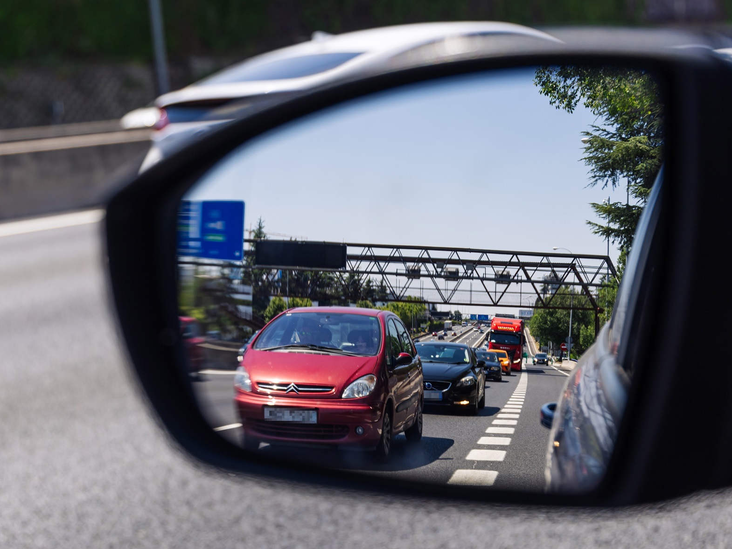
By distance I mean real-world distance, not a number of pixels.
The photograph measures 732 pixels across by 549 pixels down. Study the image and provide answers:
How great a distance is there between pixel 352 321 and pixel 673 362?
17.3 inches

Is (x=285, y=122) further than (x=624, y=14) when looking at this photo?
No

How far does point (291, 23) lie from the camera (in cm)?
2802

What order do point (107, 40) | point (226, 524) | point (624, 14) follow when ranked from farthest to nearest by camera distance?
1. point (624, 14)
2. point (107, 40)
3. point (226, 524)

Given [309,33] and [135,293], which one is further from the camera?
[309,33]

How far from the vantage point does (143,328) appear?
157 cm

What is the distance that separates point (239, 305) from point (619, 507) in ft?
2.19

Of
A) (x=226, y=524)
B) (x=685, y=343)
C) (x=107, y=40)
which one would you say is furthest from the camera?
(x=107, y=40)

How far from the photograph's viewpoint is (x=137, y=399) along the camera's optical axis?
16.9 feet

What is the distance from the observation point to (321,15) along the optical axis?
27.6 metres

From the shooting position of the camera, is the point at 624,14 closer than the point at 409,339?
No

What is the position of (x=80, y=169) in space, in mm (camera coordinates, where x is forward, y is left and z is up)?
(13656, 5006, 1838)

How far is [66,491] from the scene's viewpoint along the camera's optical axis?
3810 millimetres

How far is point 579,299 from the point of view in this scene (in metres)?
1.06

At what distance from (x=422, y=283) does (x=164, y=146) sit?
6.74 m

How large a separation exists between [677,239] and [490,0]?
1244 inches

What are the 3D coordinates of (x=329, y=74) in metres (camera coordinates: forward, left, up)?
(7.34, 0.34, 1.89)

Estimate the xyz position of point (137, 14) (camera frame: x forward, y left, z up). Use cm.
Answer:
(2578, 756, 862)

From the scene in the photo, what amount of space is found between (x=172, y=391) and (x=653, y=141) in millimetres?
1015

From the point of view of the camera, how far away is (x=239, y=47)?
27793mm

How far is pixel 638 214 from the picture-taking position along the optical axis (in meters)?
1.06

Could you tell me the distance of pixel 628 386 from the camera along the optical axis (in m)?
1.08

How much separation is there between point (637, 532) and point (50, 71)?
25549 millimetres
